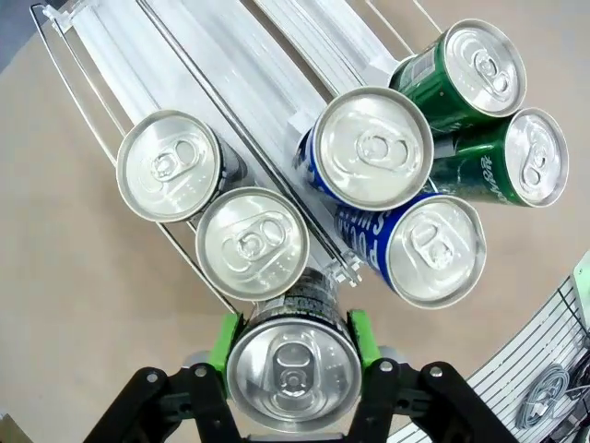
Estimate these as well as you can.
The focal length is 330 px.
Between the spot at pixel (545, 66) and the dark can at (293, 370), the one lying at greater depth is the spot at pixel (545, 66).
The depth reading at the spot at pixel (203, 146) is 14.4cm.
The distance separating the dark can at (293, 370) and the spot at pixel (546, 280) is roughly 34.9cm.
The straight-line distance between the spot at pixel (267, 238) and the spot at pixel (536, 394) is 66.8cm.
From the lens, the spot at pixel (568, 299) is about 46.0cm away.
